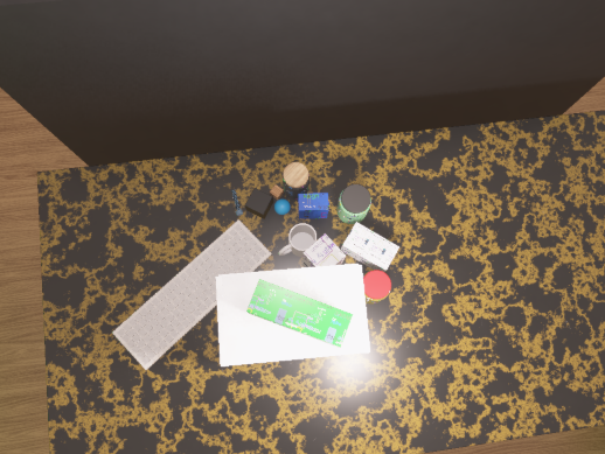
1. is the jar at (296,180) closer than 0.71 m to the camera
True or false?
false
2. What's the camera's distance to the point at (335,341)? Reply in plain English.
Looks like 0.98 m.
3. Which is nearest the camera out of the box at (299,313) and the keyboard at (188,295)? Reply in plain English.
It's the box.
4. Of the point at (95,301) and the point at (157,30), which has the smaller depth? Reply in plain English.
The point at (157,30) is nearer the lens.
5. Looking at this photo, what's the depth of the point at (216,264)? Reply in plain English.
It's about 1.47 m away.
